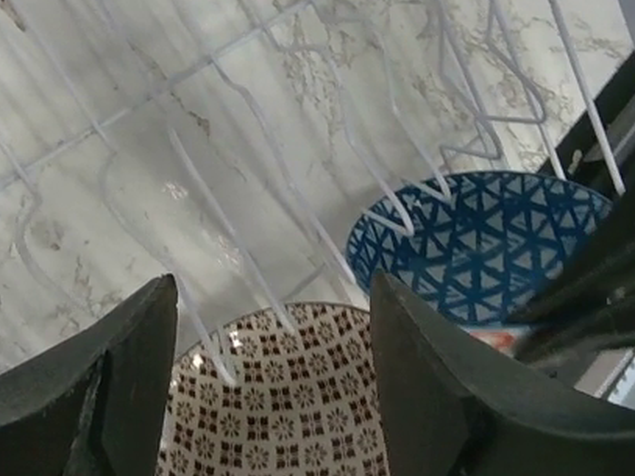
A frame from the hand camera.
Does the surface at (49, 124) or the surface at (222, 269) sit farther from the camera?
The surface at (222, 269) is more distant.
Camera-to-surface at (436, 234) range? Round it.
Maybe 32 cm.
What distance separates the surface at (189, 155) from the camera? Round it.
It's roughly 27 cm from the lens.
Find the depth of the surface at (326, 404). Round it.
I'd estimate 26 cm.
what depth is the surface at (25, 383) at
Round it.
I'd estimate 8 cm.
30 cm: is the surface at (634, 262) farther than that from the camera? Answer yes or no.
no
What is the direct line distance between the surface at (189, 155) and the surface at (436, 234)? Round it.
Best guess: 13 cm.
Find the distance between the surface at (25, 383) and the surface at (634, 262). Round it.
Roughly 16 cm in a straight line.
